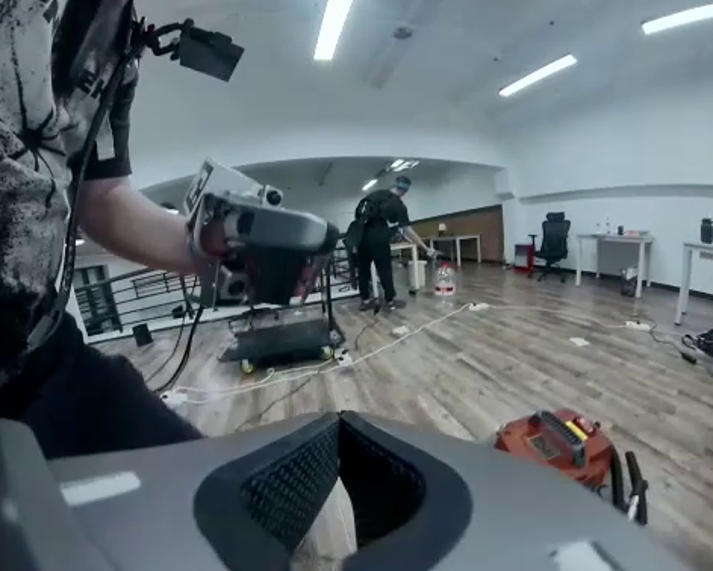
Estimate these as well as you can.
Compared with the surface at (427, 380), is the surface at (196, 112) closer to the camera? Write 1 for yes and 0 for no.
=> 0
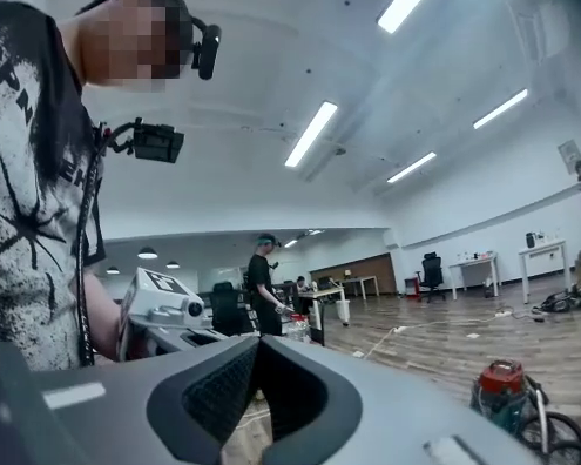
Compared with the surface at (329, 153), is the surface at (321, 99) closer to the camera? Write 1 for yes and 0 for no.
=> 1
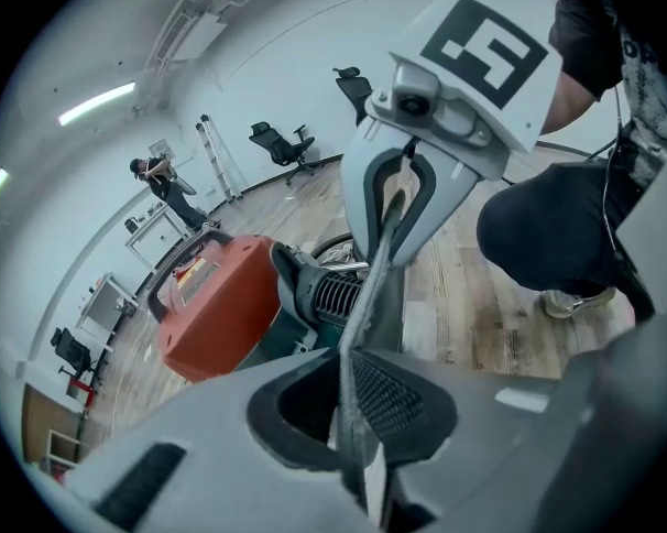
Compared with the surface at (314, 172), is the surface at (250, 275) closer to the camera? Write 1 for yes and 0 for no.
=> 1
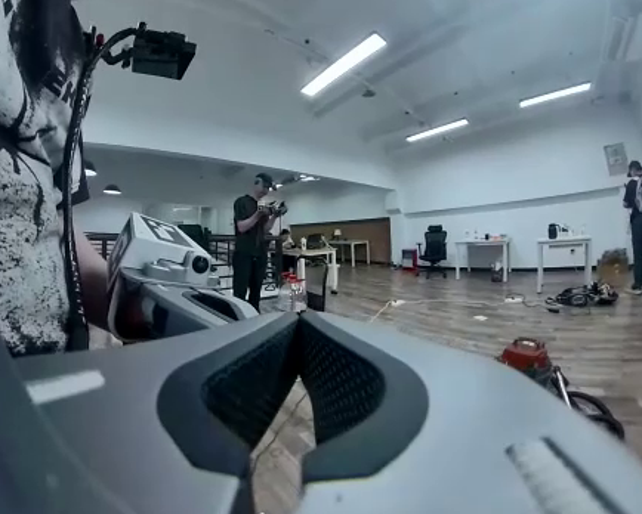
Compared with the surface at (403, 105), is the surface at (426, 265) closer to the camera? Write 1 for yes and 0 for no.
=> 0
